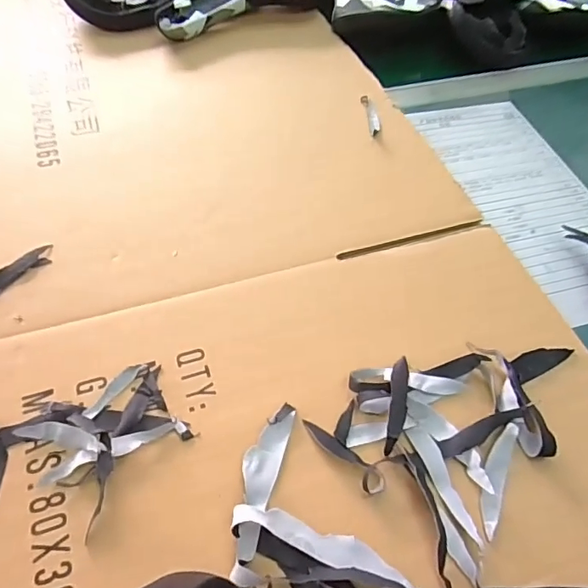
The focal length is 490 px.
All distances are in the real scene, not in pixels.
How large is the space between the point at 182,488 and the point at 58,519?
2.85 inches

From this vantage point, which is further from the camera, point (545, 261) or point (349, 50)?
point (349, 50)

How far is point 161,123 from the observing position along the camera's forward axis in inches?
19.68

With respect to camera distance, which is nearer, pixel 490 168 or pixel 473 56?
pixel 490 168

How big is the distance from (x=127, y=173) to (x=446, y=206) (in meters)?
0.296

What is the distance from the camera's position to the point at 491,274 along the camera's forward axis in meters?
0.423

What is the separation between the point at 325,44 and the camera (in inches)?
24.15

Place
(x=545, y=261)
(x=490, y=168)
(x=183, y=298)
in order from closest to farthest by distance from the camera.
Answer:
(x=183, y=298), (x=545, y=261), (x=490, y=168)

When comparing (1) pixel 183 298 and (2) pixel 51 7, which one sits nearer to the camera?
(1) pixel 183 298

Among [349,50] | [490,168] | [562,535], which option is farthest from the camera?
[349,50]

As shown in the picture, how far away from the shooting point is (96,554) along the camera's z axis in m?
0.277

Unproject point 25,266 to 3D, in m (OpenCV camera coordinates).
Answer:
(-0.210, -0.022, 0.383)

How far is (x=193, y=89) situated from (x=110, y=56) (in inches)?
4.69

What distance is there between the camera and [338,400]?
0.340 m

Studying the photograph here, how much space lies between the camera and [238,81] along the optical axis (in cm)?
55.0

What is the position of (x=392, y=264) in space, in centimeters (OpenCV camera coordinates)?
(8.4, -2.5, 42.0)

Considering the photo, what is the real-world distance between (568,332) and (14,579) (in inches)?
16.05

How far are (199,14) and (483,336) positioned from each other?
1.630ft

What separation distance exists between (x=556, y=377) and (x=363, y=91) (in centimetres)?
36.6

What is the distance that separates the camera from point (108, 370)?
0.341 meters

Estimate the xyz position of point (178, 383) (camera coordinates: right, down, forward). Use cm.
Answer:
(-8.1, 6.2, 34.1)

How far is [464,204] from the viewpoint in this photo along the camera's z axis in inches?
18.17

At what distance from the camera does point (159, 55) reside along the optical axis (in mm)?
577
